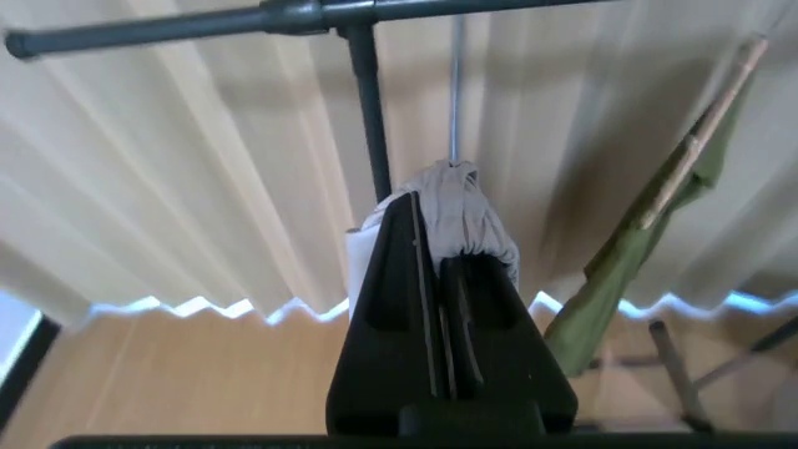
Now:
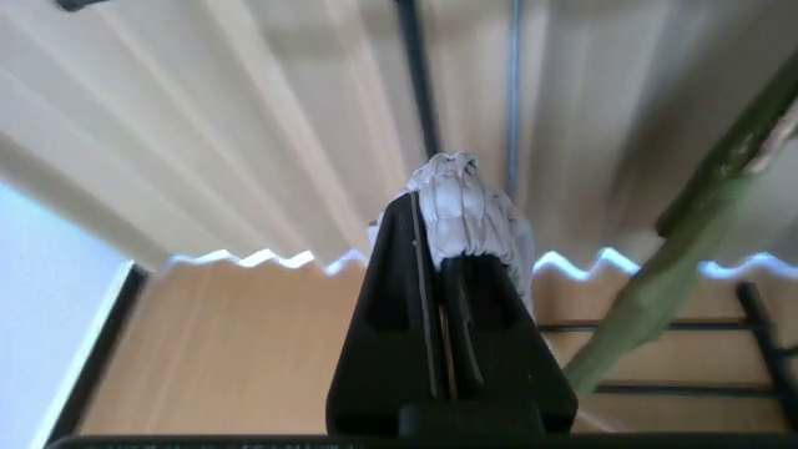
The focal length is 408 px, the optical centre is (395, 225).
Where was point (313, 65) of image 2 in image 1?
[265, 116]
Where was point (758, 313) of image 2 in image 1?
[668, 350]
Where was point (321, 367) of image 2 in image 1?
[259, 424]
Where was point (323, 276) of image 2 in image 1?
[263, 326]
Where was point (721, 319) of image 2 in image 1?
[637, 357]
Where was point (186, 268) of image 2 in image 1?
[109, 319]
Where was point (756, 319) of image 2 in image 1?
[667, 356]
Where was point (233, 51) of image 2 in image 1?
[184, 99]
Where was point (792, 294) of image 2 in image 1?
[696, 331]
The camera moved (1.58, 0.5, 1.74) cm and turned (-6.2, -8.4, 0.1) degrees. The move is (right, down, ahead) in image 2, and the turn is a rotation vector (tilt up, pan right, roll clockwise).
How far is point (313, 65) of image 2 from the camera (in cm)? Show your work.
Same point in image 1: (265, 116)
Lens distortion: small
With the camera's turn undone = (265, 116) rotated by (6.2, 8.4, -0.1) degrees = (325, 72)
Shift in x = 325 - 313 = 12 px
Pixels from centre = 325 - 395 = -70 px
Depth = (focal length × move right - pixels from centre × move ahead) / shift = (408 × 1.58 - (-70) × 1.74) / 12 = (644.64 - (-121.8)) / 12 = 766.44 / 12 = 63.9 cm
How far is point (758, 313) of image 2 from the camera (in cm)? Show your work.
Same point in image 1: (668, 350)
Lens distortion: small
With the camera's turn undone = (668, 350) rotated by (6.2, 8.4, -0.1) degrees = (755, 314)
Shift in x = 755 - 758 = -3 px, too small to triangulate
Estimated depth ≈ 104.1 cm
